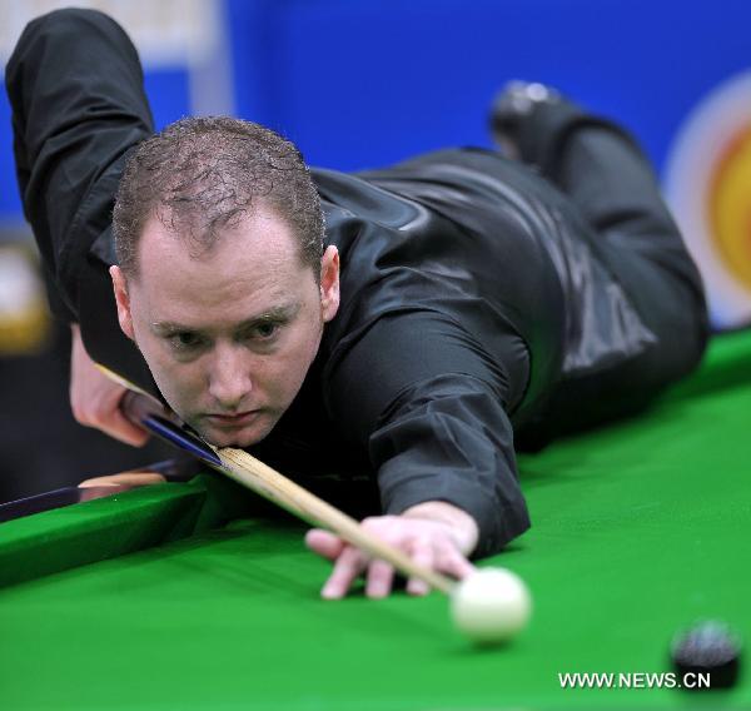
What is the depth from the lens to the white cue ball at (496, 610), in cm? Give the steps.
Edge pixels: (449, 605), (532, 605)
Actual size across the view ~ 6.4 cm
Size in pixels = 532 - 449 = 83 px
Focal length ~ 5320 px
Distance = focal length * actual size / size in pixels = 5320 * 6.4 / 83 = 410.2 cm
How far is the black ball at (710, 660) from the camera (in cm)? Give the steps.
Edge pixels: (669, 655), (742, 655)
Actual size across the view ~ 5.5 cm
Size in pixels = 742 - 669 = 73 px
Distance = focal length * actual size / size in pixels = 5320 * 5.5 / 73 = 400.8 cm
